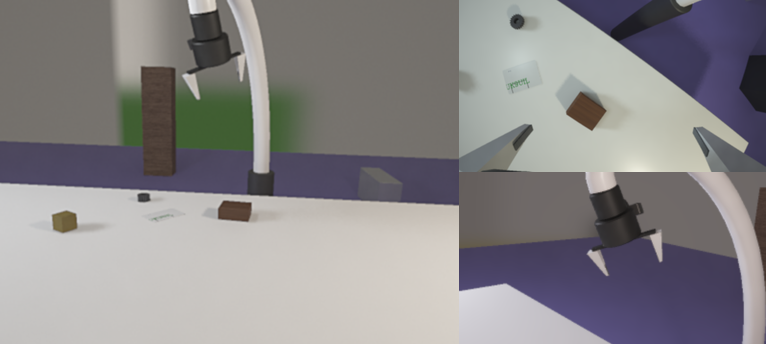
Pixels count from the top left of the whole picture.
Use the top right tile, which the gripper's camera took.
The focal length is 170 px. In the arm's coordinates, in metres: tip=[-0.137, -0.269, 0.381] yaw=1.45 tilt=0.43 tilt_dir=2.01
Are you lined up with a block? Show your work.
Block: at (585, 111)
Where the gripper would land: (577, 84)
Gap right in the picture ≈ 0.014 m
Gap up in the picture ≈ -0.057 m
Picture right, in the arm's axes = (cos(yaw), sin(yaw)) = (cos(1.45), sin(1.45)) = (0.121, 0.993)
Picture up, in the arm's axes = (-sin(yaw), cos(yaw)) = (-0.993, 0.121)
Move = gap right × picture right + gap up × picture up = 0.014 × (0.121, 0.993) + (-0.057) × (-0.993, 0.121) = (0.058, 0.007) m
New position = tip + move = (-0.137, -0.269) + (0.058, 0.007) = (-0.079, -0.262) m
Distance to move = √(0.058² + 0.007²) = 0.058 m
Lined up (within 0.02 m)? 0.058 ≥ 0.02, so no
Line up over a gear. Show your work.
Gear: at (515, 19)
Where the gripper would land: (577, 84)
Gap right in the picture ≈ -0.147 m
Gap up in the picture ≈ 0.146 m
Picture right, in the arm's axes = (cos(yaw), sin(yaw)) = (cos(1.45), sin(1.45)) = (0.121, 0.993)
Picture up, in the arm's axes = (-sin(yaw), cos(yaw)) = (-0.993, 0.121)
Move = gap right × picture right + gap up × picture up = -0.147 × (0.121, 0.993) + 0.146 × (-0.993, 0.121) = (-0.163, -0.128) m
New position = tip + move = (-0.137, -0.269) + (-0.163, -0.128) = (-0.300, -0.397) m
Distance to move = √((-0.163)² + (-0.128)²) = 0.207 m
Lined up before moving (within 0.02 m)? 0.207 ≥ 0.02, so no
